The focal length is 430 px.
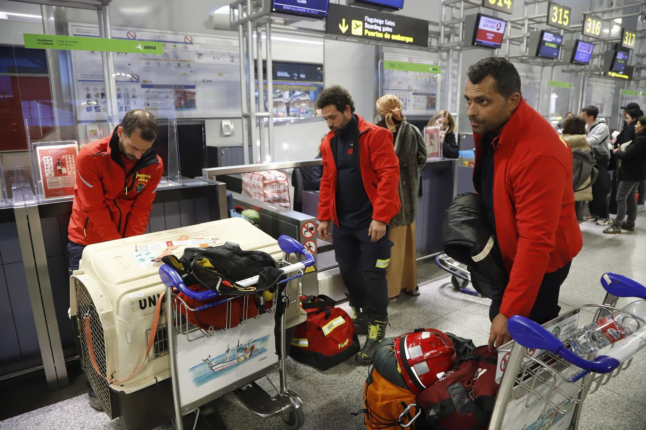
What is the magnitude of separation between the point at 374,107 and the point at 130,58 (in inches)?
178

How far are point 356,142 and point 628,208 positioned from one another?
5.49m

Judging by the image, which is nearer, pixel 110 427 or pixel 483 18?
pixel 110 427

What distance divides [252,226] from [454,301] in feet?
7.39

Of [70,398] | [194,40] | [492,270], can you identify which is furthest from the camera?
[194,40]

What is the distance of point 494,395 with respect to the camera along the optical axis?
63.5 inches

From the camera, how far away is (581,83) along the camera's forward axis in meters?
10.3

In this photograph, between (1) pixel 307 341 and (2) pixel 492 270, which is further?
(1) pixel 307 341

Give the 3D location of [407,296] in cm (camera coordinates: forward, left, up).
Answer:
(378, -75, -72)

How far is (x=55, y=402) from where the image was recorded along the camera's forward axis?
7.93 feet

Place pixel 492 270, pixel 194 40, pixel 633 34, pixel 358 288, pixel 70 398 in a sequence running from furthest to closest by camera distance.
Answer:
1. pixel 633 34
2. pixel 194 40
3. pixel 358 288
4. pixel 70 398
5. pixel 492 270

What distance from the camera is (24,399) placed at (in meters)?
2.44

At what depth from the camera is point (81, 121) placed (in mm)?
2822

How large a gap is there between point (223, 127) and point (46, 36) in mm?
3755

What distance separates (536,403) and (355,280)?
1598 millimetres

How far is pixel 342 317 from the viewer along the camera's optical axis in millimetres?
2764

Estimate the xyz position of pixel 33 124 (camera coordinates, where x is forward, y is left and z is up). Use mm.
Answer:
(2586, 1758, 553)

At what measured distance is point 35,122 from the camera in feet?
8.52

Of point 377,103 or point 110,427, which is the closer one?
point 110,427

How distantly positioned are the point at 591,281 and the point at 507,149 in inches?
139

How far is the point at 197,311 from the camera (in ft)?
5.10

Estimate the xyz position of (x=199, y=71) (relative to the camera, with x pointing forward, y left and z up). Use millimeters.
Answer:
(5945, 1724, 2011)

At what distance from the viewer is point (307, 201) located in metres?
4.63
